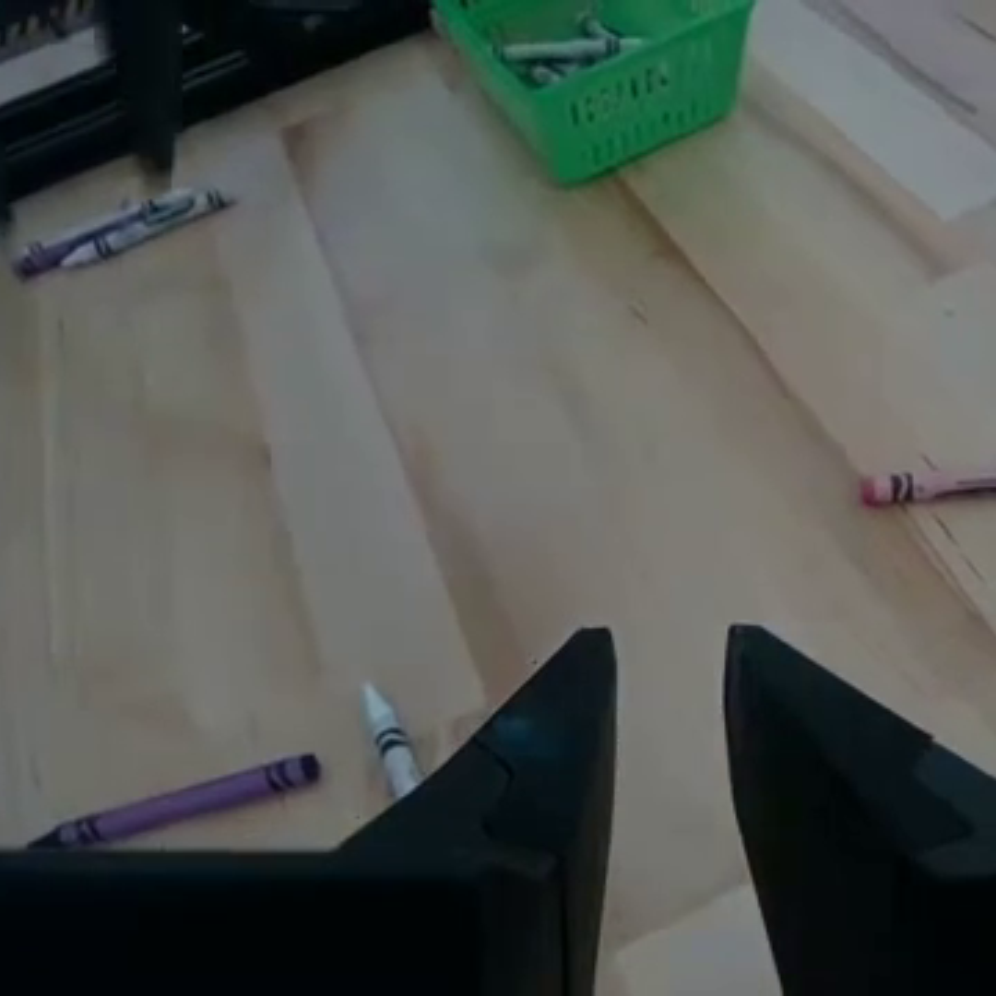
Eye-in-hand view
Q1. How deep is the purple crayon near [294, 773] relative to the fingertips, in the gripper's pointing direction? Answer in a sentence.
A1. Counting only the direction the gripper points, the purple crayon near [294, 773] is ahead of the jaw tips by 12.6 cm.

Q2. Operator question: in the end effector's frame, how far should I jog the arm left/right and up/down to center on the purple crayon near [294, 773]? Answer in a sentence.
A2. Aligning the claw with the purple crayon near [294, 773] in the end effector's frame takes 9.9 cm to the left and 11.4 cm down.

